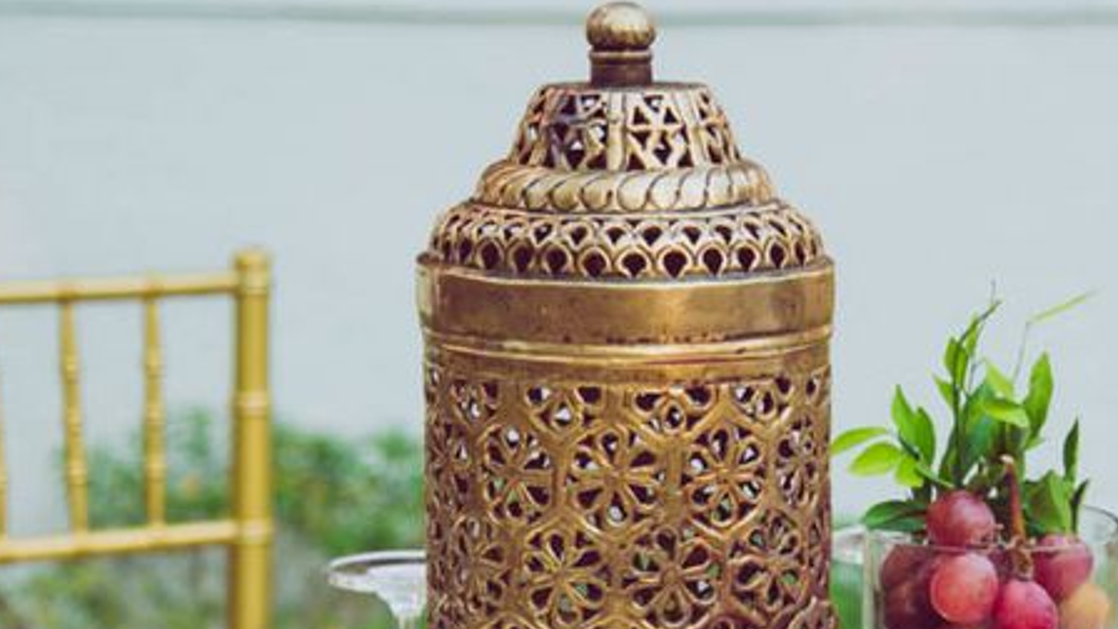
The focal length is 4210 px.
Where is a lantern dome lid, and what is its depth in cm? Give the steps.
Position in the image: (625, 183)
Edges: (480, 178), (804, 213)
Apparent span = √((804 − 480)² + (213 − 178)²) = 326 px
Real span ≈ 12.2 cm
Depth = focal length × real span ÷ apparent span = 4210 × 12.2 ÷ 326 = 157.6 cm
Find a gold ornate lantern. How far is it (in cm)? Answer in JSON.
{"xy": [607, 582], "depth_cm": 155.8}
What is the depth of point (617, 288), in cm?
153.8
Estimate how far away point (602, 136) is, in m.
1.57
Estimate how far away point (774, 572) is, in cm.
158.5
